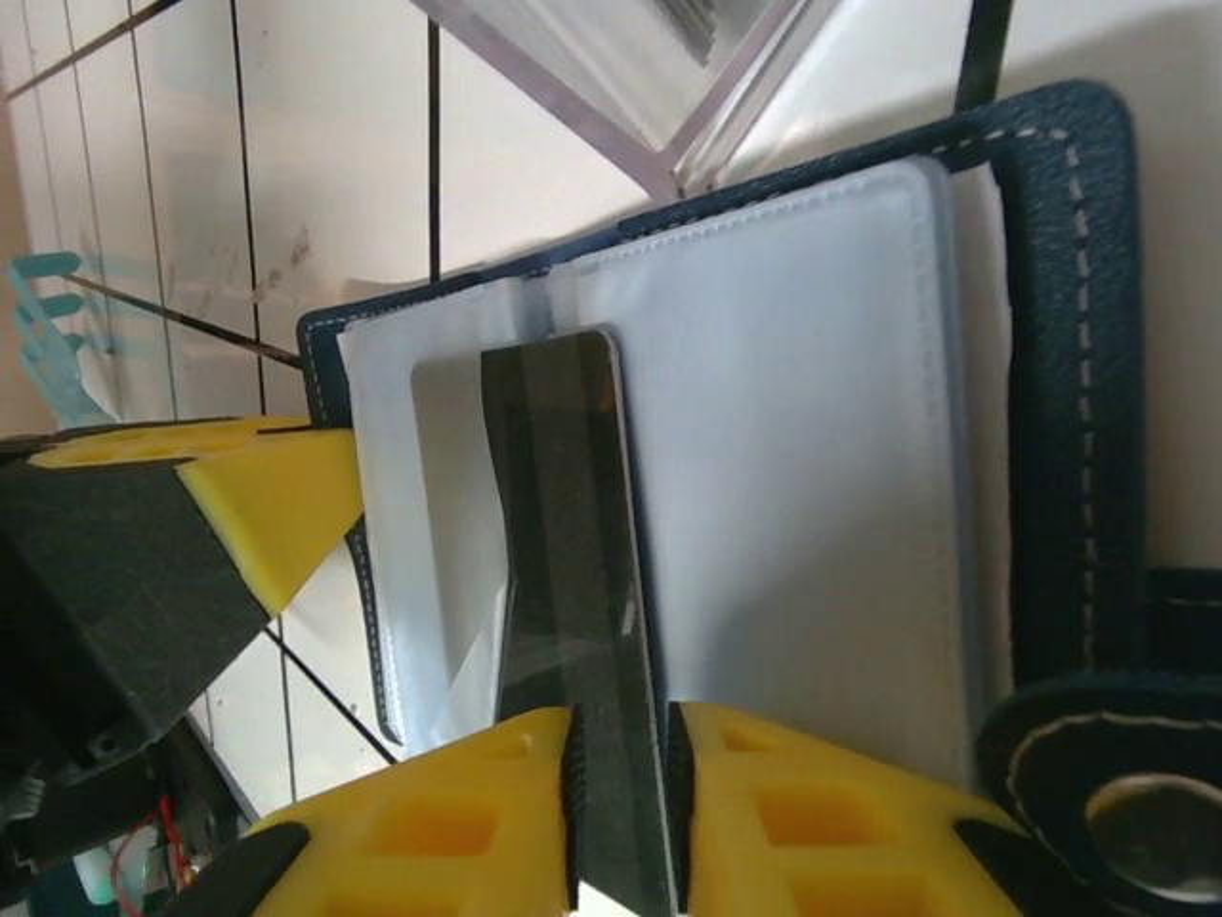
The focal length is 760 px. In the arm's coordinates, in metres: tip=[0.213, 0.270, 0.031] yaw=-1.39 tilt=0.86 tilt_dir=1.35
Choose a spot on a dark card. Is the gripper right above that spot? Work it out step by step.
Dark card: at (564, 497)
Where the gripper would land: (695, 710)
Gap right in the picture ≈ -0.023 m
Gap up in the picture ≈ 0.026 m
Picture right, in the arm's axes = (cos(yaw), sin(yaw)) = (cos(-1.39), sin(-1.39)) = (0.180, -0.984)
Picture up, in the arm's axes = (-sin(yaw), cos(yaw)) = (0.984, 0.180)
Move = gap right × picture right + gap up × picture up = -0.023 × (0.180, -0.984) + 0.026 × (0.984, 0.180) = (0.021, 0.027) m
New position = tip + move = (0.213, 0.270) + (0.021, 0.027) = (0.234, 0.297) m
Distance to move = √(0.021² + 0.027²) = 0.034 m
Lined up (within 0.02 m)? 0.034 ≥ 0.02, so no
